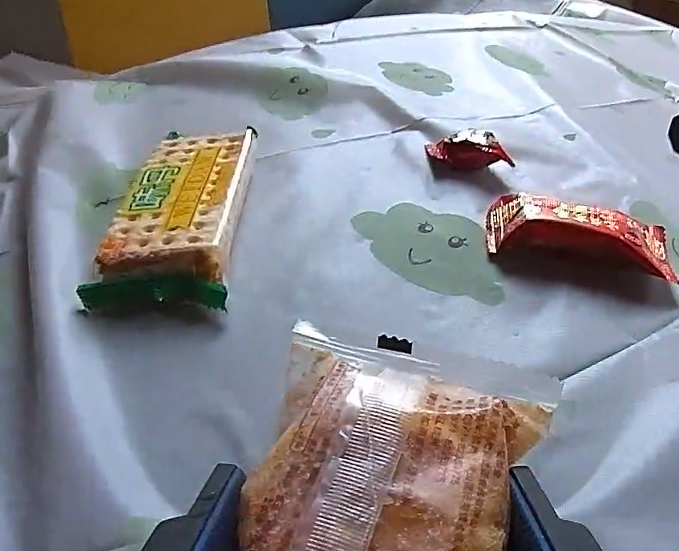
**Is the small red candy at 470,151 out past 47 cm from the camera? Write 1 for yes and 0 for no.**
0

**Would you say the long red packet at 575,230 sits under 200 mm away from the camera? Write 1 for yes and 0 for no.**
1

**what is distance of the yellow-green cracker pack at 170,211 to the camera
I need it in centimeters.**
17.7 cm or so.

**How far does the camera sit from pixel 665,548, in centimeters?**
Estimated at 9.4 cm.

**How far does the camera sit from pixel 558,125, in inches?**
That's 10.5 in.

